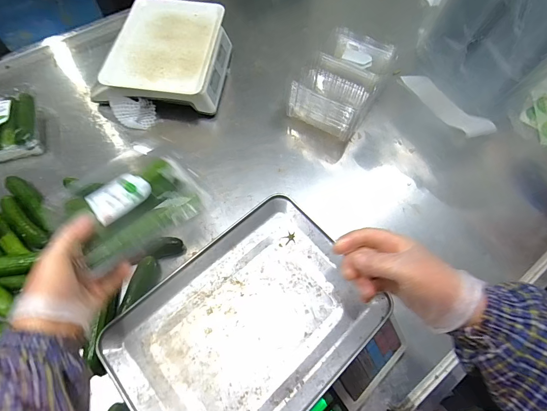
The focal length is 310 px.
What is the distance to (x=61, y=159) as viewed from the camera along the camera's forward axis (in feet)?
2.209

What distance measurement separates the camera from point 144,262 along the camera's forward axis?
0.541m

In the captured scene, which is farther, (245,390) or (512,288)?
(245,390)

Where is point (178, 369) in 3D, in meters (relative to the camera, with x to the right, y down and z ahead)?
(-0.119, 0.207, 0.397)

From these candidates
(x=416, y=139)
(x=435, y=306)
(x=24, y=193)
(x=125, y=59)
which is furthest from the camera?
(x=416, y=139)

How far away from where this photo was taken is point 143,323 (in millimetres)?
418

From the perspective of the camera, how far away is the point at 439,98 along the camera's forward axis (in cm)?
70.9

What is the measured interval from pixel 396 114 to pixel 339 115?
13.28 inches

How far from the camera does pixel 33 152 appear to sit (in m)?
0.646

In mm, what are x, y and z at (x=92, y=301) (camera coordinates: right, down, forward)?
(-196, 104, 340)

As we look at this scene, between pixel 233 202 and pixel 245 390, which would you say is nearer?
pixel 245 390

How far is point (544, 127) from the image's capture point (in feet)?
2.308

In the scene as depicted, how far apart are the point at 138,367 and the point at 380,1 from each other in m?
1.046

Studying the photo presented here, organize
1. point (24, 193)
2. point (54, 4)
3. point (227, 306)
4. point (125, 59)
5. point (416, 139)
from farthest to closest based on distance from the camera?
point (54, 4) > point (416, 139) > point (125, 59) > point (24, 193) > point (227, 306)

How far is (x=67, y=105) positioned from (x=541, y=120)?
1083 mm

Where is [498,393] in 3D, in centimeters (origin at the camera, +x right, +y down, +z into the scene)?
(20.2, 16.9, 28.3)

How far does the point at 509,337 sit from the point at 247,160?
1.725 ft

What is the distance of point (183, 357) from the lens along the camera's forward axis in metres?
0.404

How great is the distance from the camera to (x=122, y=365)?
0.392m

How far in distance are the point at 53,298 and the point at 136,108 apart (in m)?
0.487

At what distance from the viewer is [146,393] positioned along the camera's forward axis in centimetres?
38.1

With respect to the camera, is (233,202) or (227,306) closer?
(227,306)

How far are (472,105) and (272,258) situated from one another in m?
0.611
